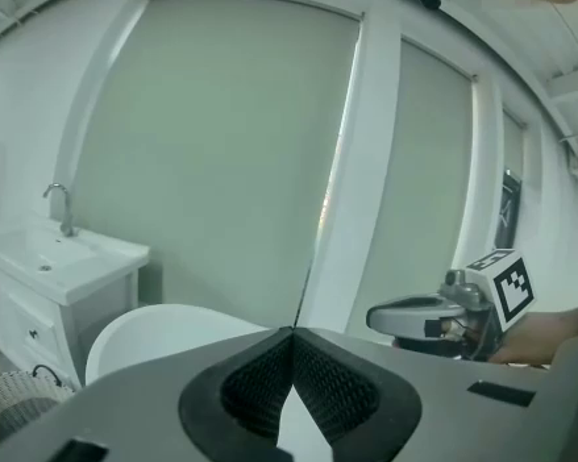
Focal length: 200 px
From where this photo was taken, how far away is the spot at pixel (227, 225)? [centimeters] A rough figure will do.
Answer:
102 cm
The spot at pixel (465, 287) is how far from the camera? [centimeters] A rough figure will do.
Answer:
18 cm
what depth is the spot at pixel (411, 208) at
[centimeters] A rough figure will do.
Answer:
111 cm
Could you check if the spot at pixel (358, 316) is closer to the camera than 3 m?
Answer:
yes
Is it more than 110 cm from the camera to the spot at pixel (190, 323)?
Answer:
no
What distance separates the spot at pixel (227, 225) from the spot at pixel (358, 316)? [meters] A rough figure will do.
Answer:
0.96 m
